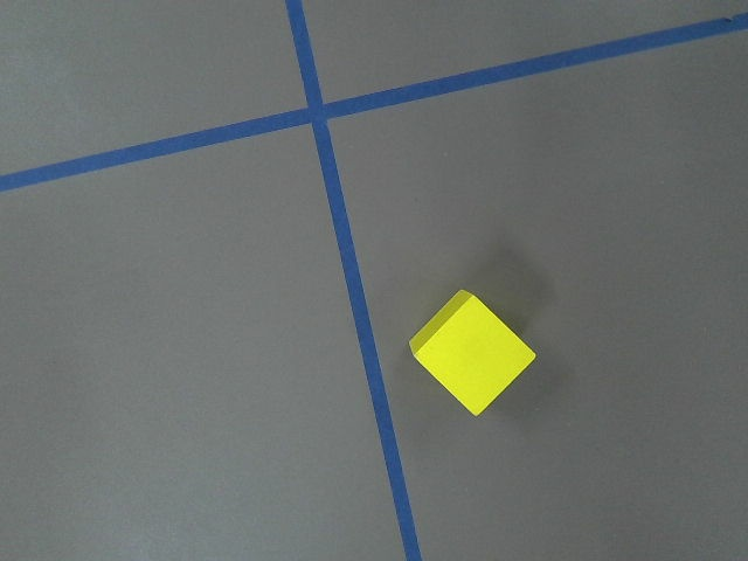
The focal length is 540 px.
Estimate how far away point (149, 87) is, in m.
0.351
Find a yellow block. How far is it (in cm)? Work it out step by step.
Location: (465, 345)
Edges: (440, 381), (501, 320)
Size in the image = sqrt((501 - 440)^2 + (381 - 320)^2) = 86 px
Real size: about 5.0 cm
Depth = focal length * real size / size in the image = 540 * 5.0 / 86 = 31.4 cm
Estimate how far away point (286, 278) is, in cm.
35.8
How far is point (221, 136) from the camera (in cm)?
35.2
